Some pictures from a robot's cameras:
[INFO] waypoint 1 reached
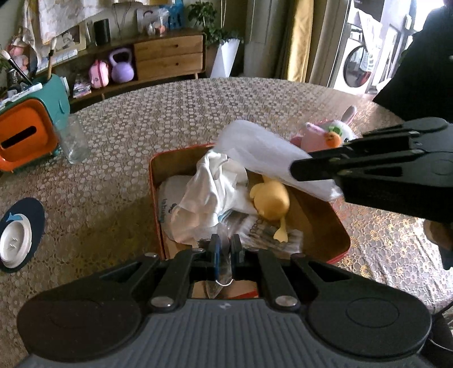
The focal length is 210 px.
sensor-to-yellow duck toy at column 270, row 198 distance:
9.3 in
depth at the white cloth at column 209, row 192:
9.1 in
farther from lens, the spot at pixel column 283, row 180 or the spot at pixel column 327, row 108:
the spot at pixel column 327, row 108
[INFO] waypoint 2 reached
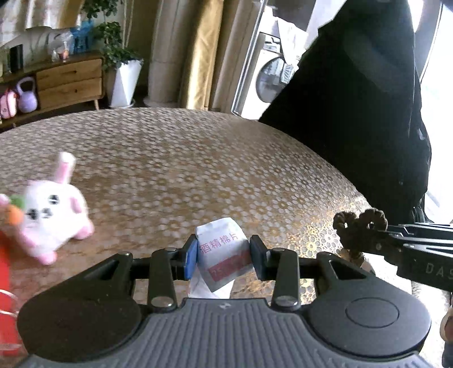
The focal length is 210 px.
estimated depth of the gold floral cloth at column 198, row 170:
15.7 in
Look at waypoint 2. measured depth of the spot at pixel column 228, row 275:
5.1 in
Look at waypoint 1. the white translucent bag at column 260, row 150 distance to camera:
7.3 in
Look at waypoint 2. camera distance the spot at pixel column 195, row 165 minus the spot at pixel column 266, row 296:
6.3 in
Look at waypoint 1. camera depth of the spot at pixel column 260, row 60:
60.3 in
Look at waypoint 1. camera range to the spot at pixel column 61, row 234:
9.1 in
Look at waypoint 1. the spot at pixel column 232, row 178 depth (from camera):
10.3 in
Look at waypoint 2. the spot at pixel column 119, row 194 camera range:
12.2 in
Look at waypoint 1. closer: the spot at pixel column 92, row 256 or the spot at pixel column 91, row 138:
the spot at pixel column 92, row 256
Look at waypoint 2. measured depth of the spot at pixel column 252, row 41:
49.1 in
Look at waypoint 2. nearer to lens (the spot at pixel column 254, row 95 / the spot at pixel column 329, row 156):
the spot at pixel column 329, row 156
